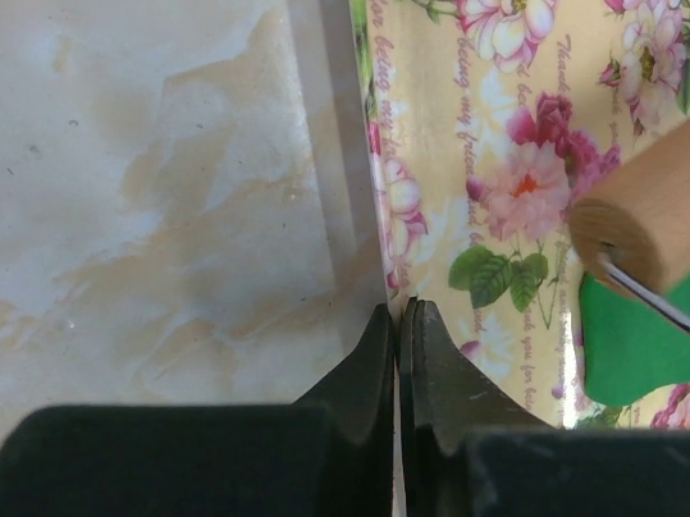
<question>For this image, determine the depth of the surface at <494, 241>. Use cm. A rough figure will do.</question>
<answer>16</answer>
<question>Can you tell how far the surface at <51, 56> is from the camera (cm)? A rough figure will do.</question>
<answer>11</answer>
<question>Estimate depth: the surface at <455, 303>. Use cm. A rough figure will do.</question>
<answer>16</answer>
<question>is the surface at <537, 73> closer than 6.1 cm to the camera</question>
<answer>no</answer>
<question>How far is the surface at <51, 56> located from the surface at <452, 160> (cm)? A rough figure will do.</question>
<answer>9</answer>
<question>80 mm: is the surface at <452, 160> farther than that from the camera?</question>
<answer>yes</answer>
